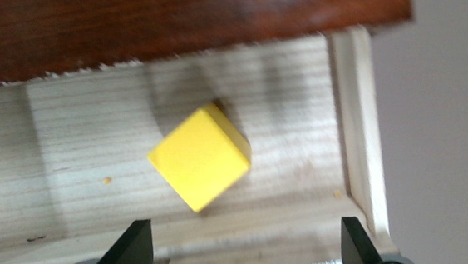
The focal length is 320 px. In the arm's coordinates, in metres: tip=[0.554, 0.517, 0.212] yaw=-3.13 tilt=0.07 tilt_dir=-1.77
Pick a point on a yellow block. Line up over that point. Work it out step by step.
Yellow block: at (204, 155)
Going straight down, the gripper lands at: (251, 175)
Offset right in the image ≈ -0.028 m
Offset up in the image ≈ 0.027 m
Image right, in the arm's axes = (cos(yaw), sin(yaw)) = (cos(-3.13), sin(-3.13)) = (-1.000, -0.012)
Image up, in the arm's axes = (-sin(yaw), cos(yaw)) = (0.012, -1.000)
Move = offset right × image right + offset up × image up = -0.028 × (-1.000, -0.012) + 0.027 × (0.012, -1.000) = (0.028, -0.027) m
New position = tip + move = (0.554, 0.517) + (0.028, -0.027) = (0.582, 0.490) m
Distance to move = √(0.028² + (-0.027)²) = 0.039 m
Lined up to begin with (within 0.02 m)? 0.039 ≥ 0.02, so no
